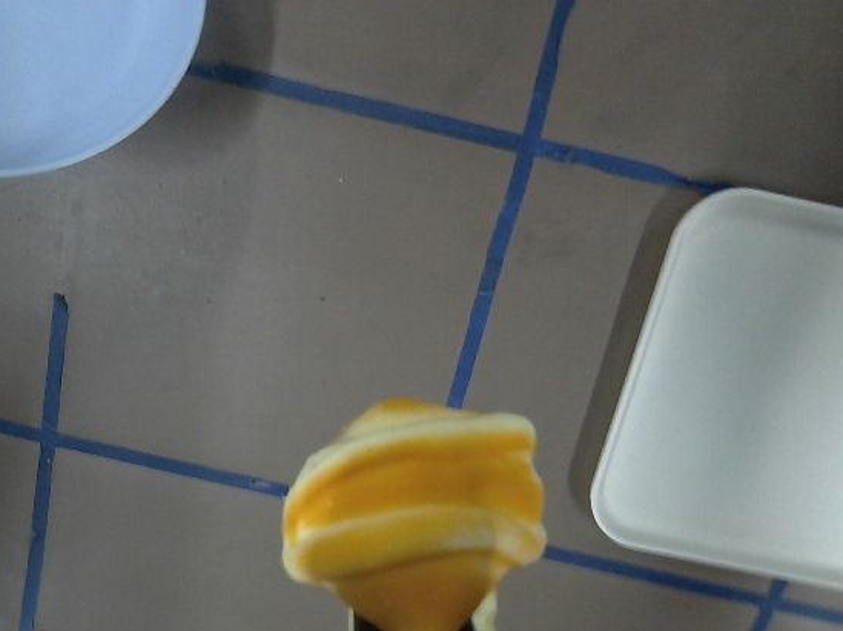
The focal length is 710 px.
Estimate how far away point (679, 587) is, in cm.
46.6
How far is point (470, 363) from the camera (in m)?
0.429
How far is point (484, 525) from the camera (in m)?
0.140
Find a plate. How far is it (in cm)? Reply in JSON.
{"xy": [722, 464], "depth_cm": 43.9}
